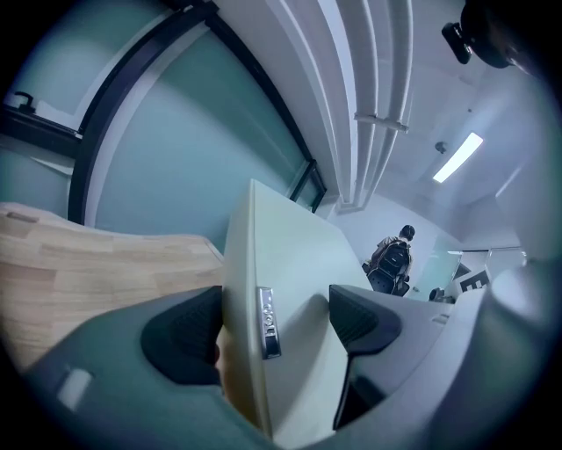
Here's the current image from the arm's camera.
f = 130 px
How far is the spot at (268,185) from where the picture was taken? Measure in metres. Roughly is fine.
1.3
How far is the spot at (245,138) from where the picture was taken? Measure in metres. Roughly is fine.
0.8
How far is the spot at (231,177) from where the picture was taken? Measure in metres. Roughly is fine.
0.9
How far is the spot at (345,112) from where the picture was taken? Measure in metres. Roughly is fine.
0.9
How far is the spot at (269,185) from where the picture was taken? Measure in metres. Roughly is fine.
1.3
